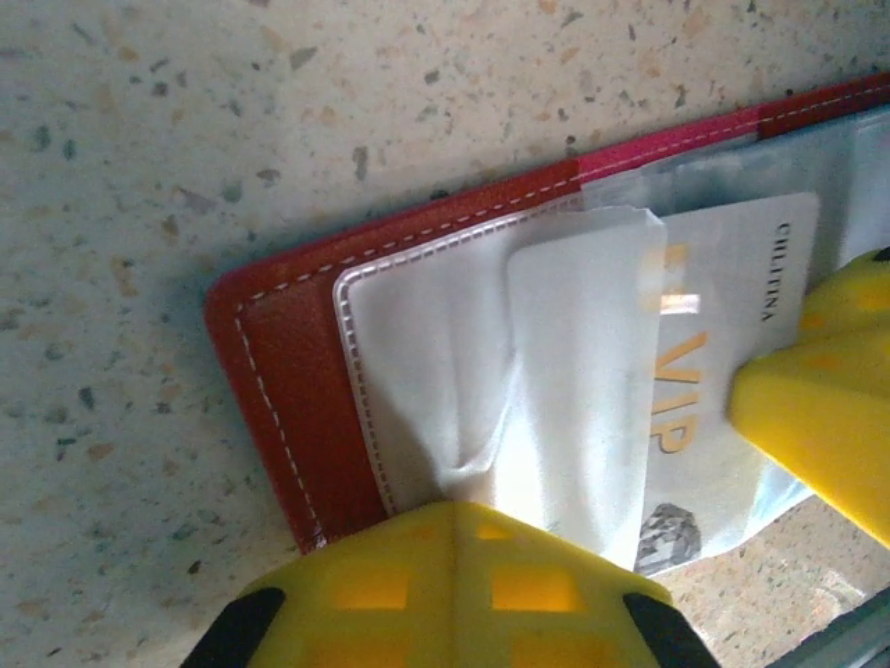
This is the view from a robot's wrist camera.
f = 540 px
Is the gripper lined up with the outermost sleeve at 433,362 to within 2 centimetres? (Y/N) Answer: N
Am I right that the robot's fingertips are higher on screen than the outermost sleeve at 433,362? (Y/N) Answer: N
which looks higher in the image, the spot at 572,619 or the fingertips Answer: the fingertips
